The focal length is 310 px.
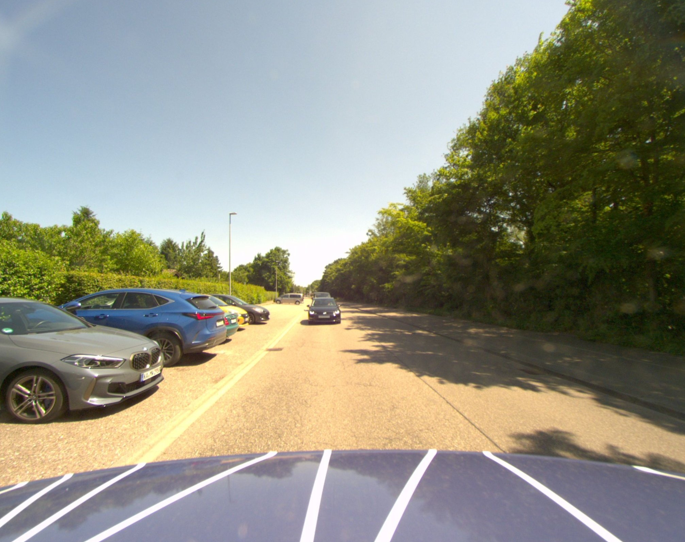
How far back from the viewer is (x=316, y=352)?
8992mm

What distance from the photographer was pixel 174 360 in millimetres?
6121

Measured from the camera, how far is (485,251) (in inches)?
809

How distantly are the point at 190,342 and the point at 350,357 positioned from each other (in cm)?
395

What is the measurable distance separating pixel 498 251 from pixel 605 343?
11509 millimetres

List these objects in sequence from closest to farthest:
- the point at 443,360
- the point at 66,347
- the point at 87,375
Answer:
the point at 87,375 → the point at 66,347 → the point at 443,360

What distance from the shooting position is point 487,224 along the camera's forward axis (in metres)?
19.9

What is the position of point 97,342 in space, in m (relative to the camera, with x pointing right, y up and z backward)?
(-3.69, -1.07, -4.44)

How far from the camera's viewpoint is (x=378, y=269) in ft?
151

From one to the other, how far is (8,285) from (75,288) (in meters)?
3.42

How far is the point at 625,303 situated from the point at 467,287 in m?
11.4

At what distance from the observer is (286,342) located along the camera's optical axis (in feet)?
35.9

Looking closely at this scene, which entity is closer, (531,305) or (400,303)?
(531,305)

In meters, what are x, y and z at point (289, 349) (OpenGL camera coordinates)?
(-1.71, -2.51, -9.68)

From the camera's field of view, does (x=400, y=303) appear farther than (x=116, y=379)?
Yes

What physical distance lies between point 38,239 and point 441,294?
84.5ft

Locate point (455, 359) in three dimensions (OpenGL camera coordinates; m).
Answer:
(3.05, -2.40, -8.37)

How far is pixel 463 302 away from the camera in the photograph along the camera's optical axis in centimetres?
2417

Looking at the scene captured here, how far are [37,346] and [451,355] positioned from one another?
886 centimetres

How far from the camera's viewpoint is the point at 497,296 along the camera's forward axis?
1907 cm

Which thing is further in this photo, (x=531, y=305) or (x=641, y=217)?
(x=531, y=305)

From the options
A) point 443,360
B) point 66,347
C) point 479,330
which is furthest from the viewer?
point 479,330

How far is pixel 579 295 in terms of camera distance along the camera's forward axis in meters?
14.2
